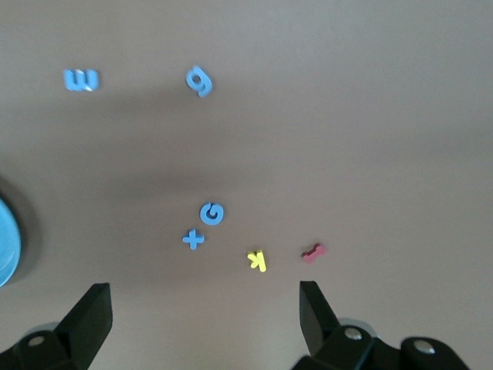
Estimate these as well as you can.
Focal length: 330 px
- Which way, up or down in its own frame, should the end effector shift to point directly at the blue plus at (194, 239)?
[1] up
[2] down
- [2] down
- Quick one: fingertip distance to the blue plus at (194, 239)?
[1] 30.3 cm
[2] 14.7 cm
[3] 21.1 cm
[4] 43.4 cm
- [1] 30.3 cm
